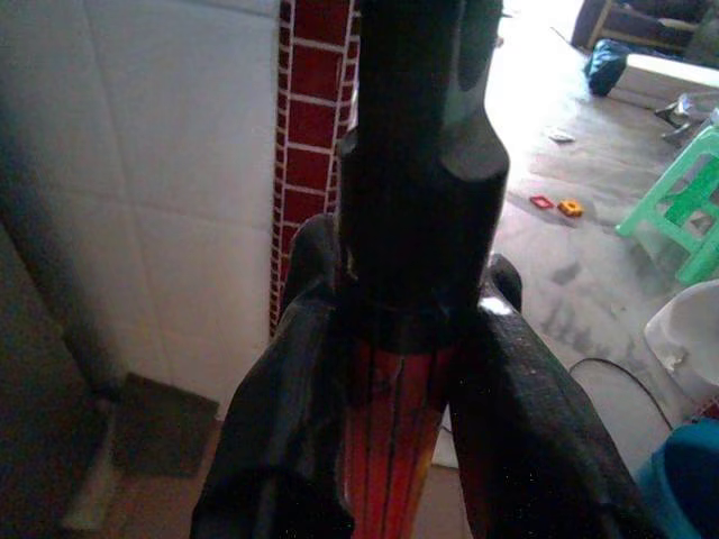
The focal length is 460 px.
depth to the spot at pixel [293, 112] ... 43 cm
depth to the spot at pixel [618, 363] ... 117 cm
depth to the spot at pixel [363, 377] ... 8 cm
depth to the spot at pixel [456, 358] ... 8 cm
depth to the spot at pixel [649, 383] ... 113 cm
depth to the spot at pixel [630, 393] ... 110 cm
